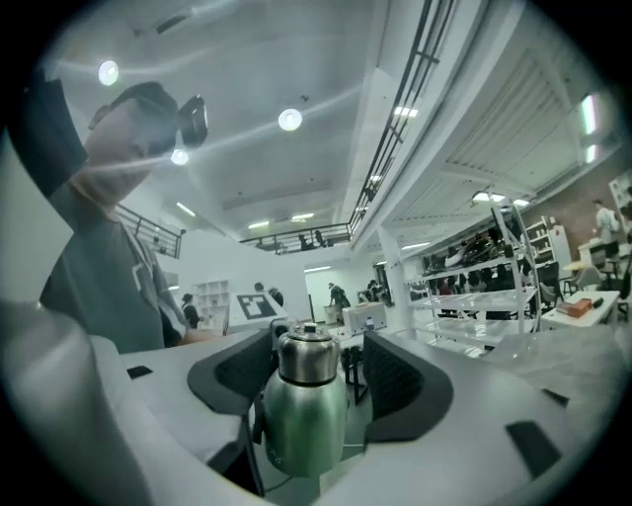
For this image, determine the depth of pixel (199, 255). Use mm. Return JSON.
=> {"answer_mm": 3545}
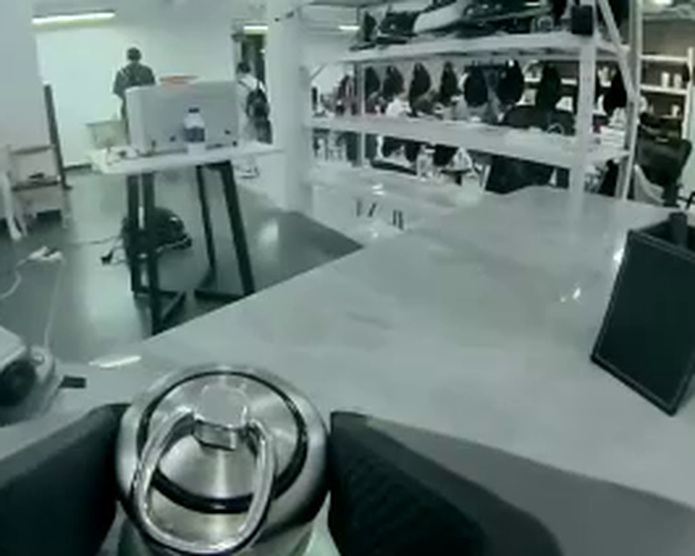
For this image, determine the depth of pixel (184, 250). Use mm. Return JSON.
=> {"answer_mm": 2358}
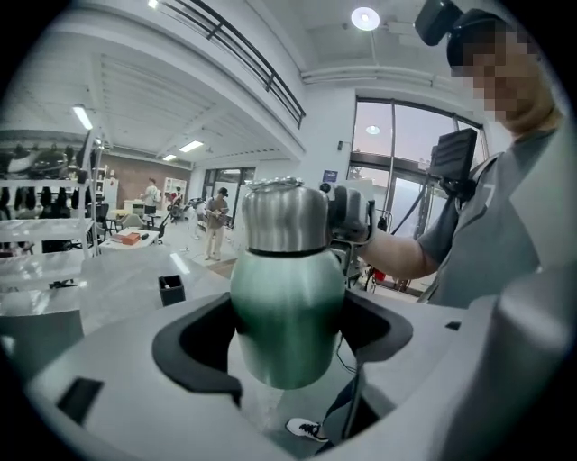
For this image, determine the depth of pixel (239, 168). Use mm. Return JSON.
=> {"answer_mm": 4363}
